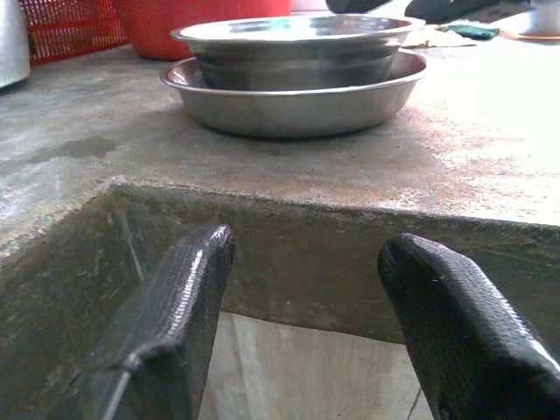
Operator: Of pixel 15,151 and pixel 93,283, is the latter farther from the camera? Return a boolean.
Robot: False
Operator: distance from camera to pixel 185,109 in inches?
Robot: About 10.3 inches.
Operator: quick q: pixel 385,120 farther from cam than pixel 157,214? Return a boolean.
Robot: True
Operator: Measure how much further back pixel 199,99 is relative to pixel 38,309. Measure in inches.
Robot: About 2.1 inches.
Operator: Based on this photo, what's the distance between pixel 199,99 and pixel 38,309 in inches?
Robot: About 4.7 inches.
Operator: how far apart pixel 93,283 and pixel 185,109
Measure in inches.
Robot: About 5.9 inches.
